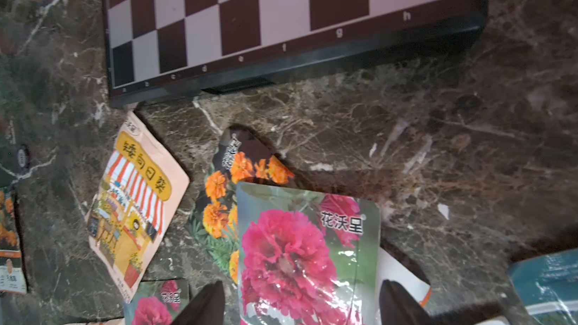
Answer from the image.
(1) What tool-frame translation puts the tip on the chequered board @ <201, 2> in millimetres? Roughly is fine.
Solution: Left: 67 mm, up: 106 mm, forward: 126 mm
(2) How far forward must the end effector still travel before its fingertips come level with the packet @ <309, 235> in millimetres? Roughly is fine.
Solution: 57 mm
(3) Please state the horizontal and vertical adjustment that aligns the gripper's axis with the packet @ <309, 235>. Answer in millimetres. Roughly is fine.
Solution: Right: 7 mm, down: 22 mm
